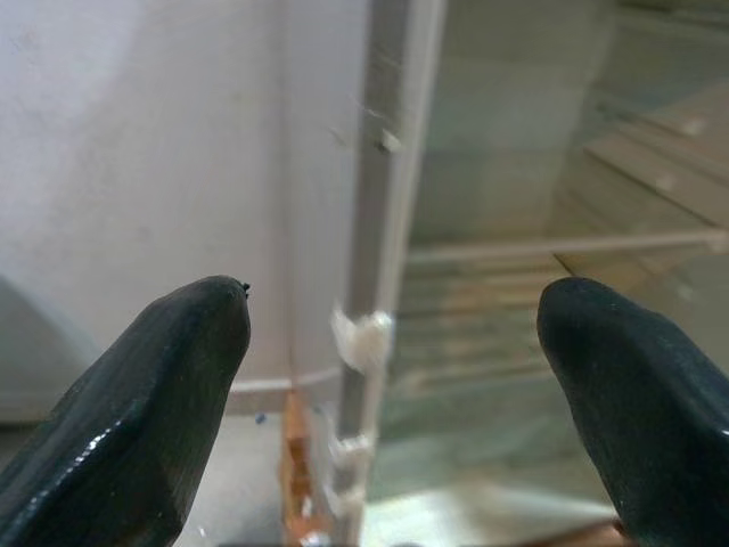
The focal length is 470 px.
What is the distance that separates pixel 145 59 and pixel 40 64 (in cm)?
11.7

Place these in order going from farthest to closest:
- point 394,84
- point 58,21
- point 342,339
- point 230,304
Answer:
point 58,21 → point 342,339 → point 394,84 → point 230,304

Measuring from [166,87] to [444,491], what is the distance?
0.633 metres

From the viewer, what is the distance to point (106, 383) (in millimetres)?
61

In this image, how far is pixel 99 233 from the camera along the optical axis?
677 millimetres

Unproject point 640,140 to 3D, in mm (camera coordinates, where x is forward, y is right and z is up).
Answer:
(536, 315, 154)

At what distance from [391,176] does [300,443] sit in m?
0.615

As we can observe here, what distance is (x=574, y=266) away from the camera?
66.1 centimetres

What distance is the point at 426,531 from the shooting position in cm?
57.4

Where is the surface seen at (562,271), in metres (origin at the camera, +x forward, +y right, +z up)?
(0.648, 0.269, 0.002)

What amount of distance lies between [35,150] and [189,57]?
0.786 feet

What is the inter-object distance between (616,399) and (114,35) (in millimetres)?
642

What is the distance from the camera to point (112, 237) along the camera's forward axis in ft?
2.245

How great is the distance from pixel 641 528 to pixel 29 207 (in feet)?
2.541

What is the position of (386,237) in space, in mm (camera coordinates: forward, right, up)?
(236, 9, 18)

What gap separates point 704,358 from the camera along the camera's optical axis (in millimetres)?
65

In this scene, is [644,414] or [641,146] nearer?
[644,414]

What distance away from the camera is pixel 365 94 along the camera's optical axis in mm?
187

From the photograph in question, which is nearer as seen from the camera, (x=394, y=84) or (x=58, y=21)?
(x=394, y=84)

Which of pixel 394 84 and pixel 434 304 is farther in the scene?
pixel 434 304

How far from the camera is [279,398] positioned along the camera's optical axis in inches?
37.58

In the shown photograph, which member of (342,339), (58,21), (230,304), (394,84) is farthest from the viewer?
(58,21)

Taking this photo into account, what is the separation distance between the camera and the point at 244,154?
643 mm
